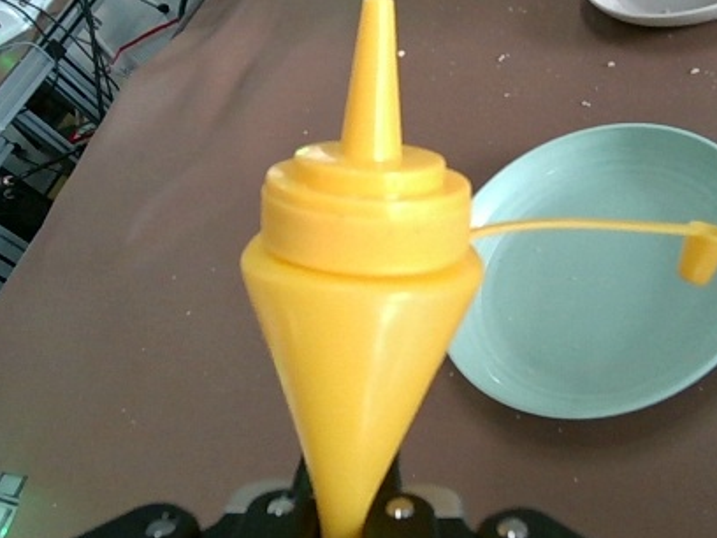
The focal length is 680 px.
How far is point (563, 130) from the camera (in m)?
0.50
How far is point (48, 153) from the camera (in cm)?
156.6
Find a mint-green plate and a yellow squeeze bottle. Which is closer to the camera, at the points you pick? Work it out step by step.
Mint-green plate: at (586, 326), depth ≈ 38.9 cm
Yellow squeeze bottle: at (362, 268), depth ≈ 11.3 cm
Comparison: 11.3 < 38.9
Closer: yellow squeeze bottle
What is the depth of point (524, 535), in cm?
10.7
